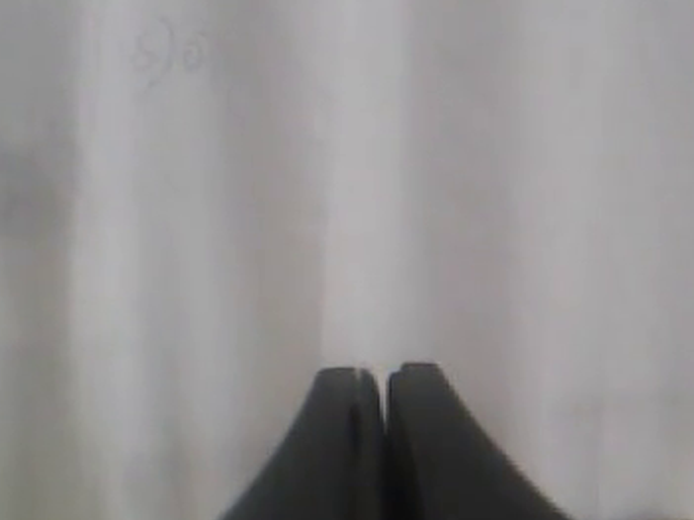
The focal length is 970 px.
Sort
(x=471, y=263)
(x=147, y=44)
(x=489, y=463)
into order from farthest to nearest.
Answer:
1. (x=471, y=263)
2. (x=147, y=44)
3. (x=489, y=463)

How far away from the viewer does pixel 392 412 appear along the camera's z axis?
0.10 metres

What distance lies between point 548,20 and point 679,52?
111mm

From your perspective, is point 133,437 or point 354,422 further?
point 133,437

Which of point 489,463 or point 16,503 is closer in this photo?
point 489,463

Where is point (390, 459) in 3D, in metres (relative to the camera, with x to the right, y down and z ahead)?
(0.005, 0.021, 0.104)

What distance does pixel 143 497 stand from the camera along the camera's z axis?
0.70 meters

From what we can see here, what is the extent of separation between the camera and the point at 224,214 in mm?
655

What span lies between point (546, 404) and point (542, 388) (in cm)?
1.5

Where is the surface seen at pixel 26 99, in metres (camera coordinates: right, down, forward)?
(-0.195, -0.098, 0.598)

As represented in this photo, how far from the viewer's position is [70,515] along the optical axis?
68.5cm

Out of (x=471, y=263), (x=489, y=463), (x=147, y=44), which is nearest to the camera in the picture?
(x=489, y=463)

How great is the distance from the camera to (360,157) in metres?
0.67

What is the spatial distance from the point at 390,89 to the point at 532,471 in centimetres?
33.7

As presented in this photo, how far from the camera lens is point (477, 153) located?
0.69 m

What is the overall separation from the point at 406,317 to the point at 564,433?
178mm

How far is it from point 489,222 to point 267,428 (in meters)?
0.22

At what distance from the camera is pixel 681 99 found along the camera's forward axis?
0.72 meters

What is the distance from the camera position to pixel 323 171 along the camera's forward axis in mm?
664

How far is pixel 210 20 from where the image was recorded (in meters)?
0.61

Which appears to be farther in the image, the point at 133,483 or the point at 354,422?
the point at 133,483

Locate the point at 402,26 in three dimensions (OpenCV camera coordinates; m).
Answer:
(0.037, -0.157, 0.646)

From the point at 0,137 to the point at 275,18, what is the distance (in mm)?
185
